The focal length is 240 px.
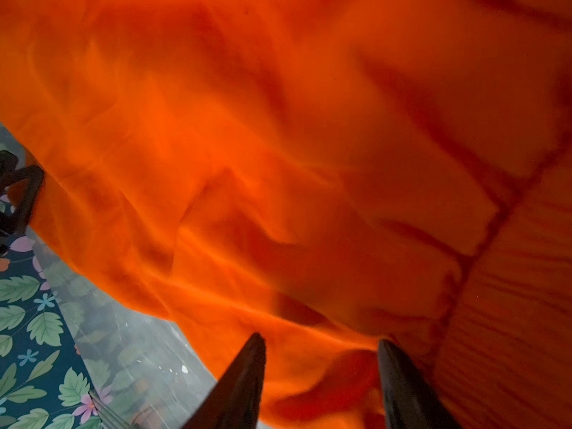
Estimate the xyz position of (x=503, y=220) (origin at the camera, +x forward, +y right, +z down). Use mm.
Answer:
(57, 59, 1)

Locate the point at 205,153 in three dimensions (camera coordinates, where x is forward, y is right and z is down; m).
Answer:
(0.108, -0.034, -0.025)

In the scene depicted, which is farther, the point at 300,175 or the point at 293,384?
the point at 293,384

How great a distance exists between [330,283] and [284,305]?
2.9 centimetres

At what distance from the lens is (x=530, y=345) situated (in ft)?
0.18

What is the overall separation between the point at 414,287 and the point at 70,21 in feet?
0.69

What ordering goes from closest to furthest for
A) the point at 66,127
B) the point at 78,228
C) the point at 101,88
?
1. the point at 101,88
2. the point at 66,127
3. the point at 78,228

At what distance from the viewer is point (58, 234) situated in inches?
9.22

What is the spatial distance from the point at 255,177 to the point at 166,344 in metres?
0.24

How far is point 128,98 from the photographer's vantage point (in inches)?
5.05

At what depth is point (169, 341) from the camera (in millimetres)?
256

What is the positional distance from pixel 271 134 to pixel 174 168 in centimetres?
6.0

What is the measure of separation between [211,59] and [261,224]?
0.200ft

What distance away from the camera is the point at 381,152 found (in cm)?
6.9

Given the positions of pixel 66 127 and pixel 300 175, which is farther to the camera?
pixel 66 127

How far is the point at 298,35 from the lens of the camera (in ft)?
0.24

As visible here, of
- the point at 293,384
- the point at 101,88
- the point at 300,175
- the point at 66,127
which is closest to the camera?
the point at 300,175

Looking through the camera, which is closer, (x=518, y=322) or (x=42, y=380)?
(x=518, y=322)

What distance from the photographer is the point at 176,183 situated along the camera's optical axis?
4.92 inches

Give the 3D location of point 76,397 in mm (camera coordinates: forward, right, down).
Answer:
(638, -472, 390)

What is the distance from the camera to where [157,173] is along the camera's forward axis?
130 millimetres

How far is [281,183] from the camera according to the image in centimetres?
9.0

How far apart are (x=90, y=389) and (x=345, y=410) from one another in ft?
2.60
